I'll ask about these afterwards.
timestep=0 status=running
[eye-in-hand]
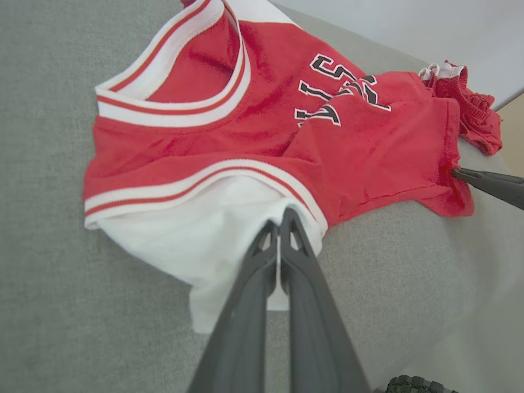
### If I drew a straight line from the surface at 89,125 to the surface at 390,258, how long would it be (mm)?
244

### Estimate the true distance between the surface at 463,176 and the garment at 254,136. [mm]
251

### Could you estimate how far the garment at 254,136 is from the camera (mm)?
195

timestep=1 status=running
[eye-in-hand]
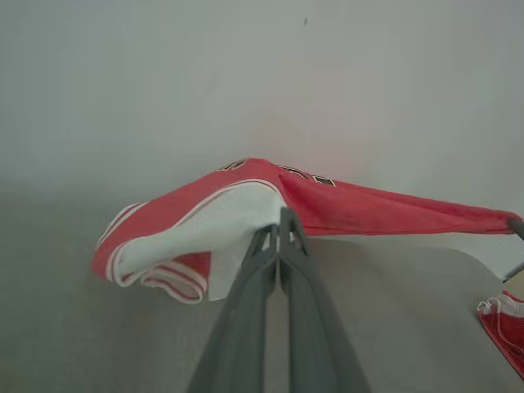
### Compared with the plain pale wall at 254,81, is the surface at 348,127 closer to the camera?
No.

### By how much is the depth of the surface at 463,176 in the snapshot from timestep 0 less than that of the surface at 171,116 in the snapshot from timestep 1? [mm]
59

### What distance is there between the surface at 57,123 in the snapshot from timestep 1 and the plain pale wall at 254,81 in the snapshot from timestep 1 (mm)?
243

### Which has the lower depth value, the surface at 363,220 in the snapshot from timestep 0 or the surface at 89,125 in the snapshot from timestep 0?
surface at 89,125 in the snapshot from timestep 0

